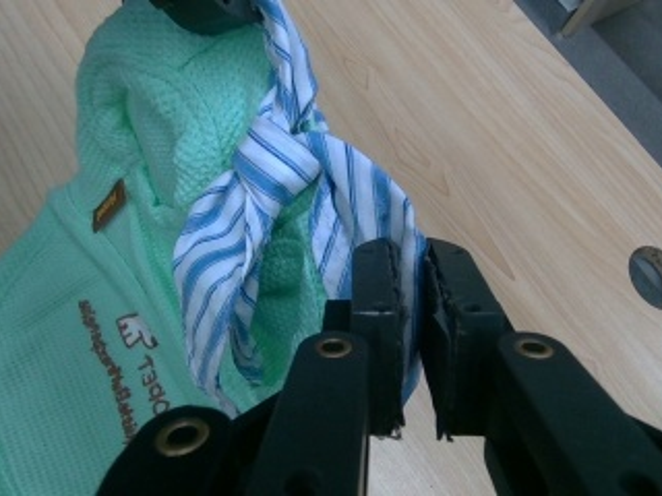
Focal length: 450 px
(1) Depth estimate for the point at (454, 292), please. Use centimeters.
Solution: The camera is 7.7cm from the point at (454, 292).
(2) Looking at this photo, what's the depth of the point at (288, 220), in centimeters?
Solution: Maybe 10.1cm.
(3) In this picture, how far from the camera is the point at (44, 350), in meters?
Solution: Estimated at 0.215m.
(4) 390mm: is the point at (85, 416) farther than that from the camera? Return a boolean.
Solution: False
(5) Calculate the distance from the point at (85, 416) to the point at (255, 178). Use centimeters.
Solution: Straight line: 16.6cm.
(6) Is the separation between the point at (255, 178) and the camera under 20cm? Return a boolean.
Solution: True
